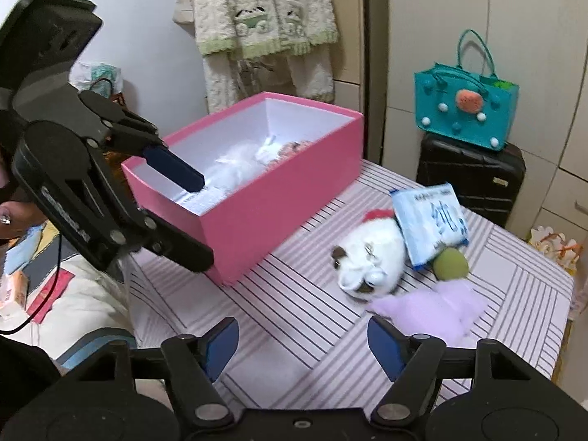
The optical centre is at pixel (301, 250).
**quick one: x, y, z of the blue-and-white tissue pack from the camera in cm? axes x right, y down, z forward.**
(14.0, -4.3, 31.6)

